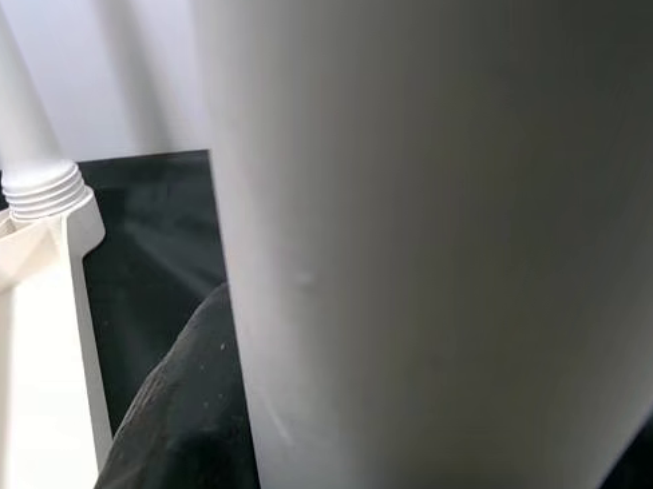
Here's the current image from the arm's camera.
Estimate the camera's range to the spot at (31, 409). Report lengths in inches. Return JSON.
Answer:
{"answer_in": 11.3}
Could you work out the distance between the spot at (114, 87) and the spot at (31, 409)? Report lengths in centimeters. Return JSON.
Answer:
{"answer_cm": 30.6}
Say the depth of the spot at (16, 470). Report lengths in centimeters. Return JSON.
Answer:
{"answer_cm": 25.8}
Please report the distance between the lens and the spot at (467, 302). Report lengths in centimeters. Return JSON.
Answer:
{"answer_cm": 5.2}
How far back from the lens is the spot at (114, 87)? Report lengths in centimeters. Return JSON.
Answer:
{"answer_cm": 48.7}
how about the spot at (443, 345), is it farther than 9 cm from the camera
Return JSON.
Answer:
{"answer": false}
